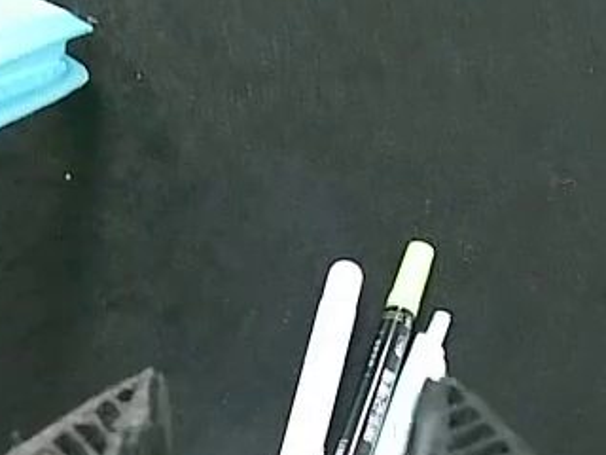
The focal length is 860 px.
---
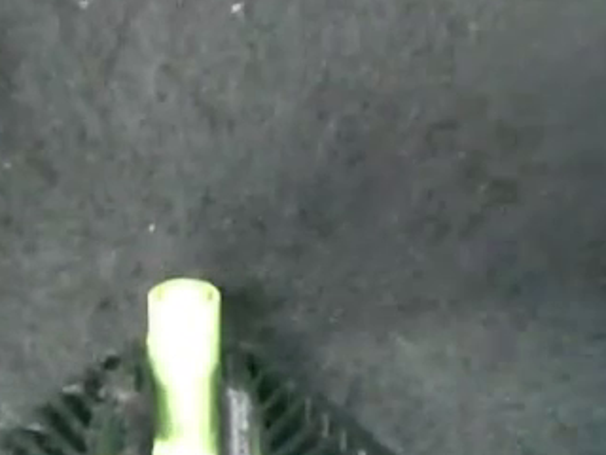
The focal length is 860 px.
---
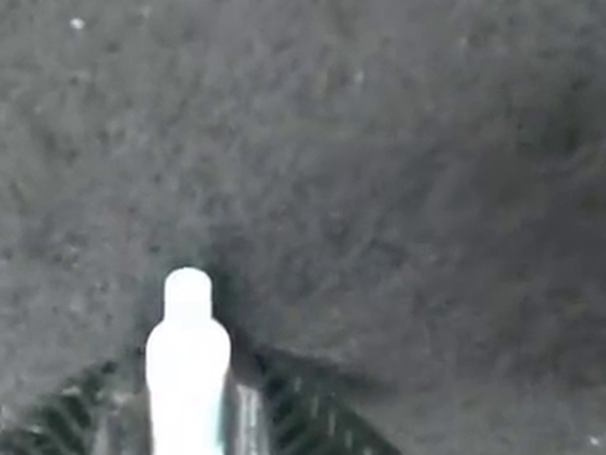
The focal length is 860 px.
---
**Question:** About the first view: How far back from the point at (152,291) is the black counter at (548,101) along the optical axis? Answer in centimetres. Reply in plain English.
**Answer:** 5.5 cm, approximately.

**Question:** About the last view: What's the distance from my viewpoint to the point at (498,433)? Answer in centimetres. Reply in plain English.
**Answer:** It's 12.5 cm away.

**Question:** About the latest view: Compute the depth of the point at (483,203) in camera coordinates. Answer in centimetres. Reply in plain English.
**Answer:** About 10.4 cm from the camera.

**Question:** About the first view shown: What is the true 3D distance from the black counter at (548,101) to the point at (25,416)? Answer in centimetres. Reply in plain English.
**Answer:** ~21.2 cm

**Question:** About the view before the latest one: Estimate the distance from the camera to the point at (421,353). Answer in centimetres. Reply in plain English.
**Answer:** Around 13.7 cm.

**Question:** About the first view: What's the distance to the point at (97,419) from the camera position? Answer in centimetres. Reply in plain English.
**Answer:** That's 11.5 cm.

